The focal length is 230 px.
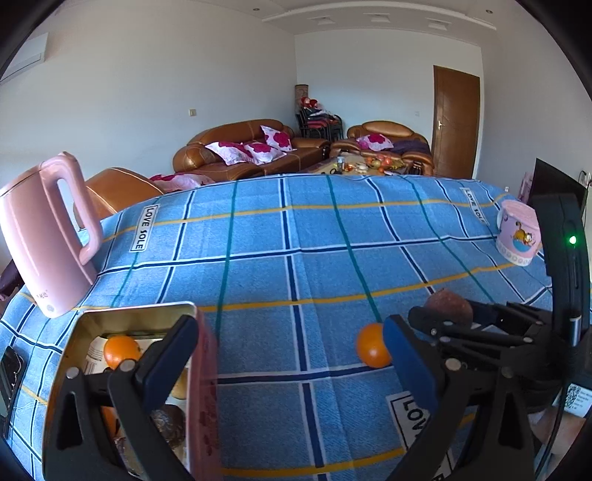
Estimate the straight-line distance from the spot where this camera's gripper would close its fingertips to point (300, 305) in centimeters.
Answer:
9.1

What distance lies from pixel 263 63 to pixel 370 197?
382.0 centimetres

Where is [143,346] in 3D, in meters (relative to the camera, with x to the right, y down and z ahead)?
(-0.145, 0.093, 0.177)

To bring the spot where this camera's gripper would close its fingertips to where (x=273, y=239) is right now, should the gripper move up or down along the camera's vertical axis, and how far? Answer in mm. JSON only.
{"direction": "up", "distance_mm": 52}

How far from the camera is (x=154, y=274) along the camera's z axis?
10.40 inches

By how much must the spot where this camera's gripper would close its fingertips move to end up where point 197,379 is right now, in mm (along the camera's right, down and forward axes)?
(-59, 46, -10)

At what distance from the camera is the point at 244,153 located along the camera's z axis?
6.791 ft

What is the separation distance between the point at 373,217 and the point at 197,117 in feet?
8.92

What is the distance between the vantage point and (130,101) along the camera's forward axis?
1.41 m

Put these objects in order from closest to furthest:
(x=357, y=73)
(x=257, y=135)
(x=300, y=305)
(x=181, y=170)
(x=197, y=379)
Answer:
(x=197, y=379) → (x=300, y=305) → (x=181, y=170) → (x=257, y=135) → (x=357, y=73)

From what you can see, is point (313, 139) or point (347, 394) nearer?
point (347, 394)

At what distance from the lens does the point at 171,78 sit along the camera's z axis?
1670mm

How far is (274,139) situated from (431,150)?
2782 millimetres

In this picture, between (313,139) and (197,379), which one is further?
(313,139)

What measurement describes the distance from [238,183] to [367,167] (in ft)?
5.59

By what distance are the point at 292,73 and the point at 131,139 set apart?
10.793 feet

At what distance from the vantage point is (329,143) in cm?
323.0

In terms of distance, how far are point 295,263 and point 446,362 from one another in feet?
0.70

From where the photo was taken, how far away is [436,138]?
298.2 centimetres

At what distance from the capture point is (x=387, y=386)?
14.3 cm

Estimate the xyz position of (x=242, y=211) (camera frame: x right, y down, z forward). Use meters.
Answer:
(-0.070, -0.062, 0.331)

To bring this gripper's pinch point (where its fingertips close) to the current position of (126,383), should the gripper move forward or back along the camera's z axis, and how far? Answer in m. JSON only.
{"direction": "back", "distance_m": 0.078}

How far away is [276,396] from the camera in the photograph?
0.480 ft

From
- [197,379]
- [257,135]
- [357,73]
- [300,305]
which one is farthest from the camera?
[357,73]

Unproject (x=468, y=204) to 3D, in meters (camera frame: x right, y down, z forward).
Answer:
(0.355, -0.096, 0.339)

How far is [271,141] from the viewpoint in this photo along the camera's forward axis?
267.8cm

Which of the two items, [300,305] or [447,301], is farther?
[300,305]
